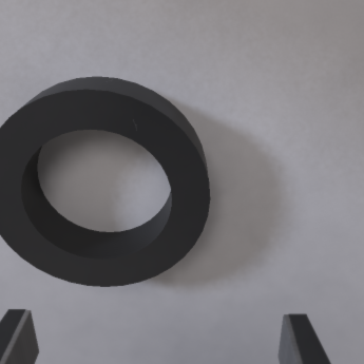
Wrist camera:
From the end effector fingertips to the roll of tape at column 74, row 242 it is 0.113 metres.
